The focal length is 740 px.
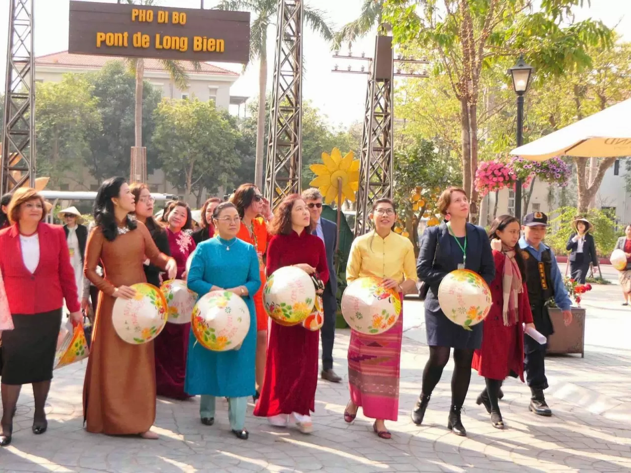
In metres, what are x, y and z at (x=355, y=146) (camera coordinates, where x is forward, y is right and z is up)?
(55.63, 2.98, 6.74)

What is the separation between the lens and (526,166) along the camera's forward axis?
1137 centimetres

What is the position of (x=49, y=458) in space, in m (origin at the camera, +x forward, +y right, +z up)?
(4.71, -1.69, -1.41)

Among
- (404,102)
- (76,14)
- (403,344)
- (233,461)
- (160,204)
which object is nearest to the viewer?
(233,461)

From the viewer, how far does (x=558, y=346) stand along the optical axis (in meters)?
8.77

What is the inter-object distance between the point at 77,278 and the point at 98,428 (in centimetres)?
687

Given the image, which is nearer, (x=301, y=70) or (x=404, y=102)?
(x=301, y=70)

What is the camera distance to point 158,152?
54.8 m

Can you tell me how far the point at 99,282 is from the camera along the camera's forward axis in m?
5.01

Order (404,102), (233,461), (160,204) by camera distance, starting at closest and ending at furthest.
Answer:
(233,461) < (404,102) < (160,204)

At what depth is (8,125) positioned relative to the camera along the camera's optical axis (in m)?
13.3

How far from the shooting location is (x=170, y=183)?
190ft

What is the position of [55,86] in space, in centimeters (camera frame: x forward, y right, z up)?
(5213, -1822, 1051)

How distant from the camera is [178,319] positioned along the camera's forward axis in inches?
227

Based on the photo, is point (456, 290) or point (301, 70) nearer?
point (456, 290)

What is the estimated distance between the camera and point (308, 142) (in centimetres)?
5381

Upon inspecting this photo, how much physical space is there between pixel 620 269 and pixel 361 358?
10176 mm

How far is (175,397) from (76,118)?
4997 centimetres

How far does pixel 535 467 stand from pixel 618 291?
15.3 metres

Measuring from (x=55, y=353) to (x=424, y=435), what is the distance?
2.76 meters

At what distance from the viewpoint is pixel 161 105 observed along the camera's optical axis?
54.2 meters

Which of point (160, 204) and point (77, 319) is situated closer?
point (77, 319)

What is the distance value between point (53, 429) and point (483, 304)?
10.5 ft
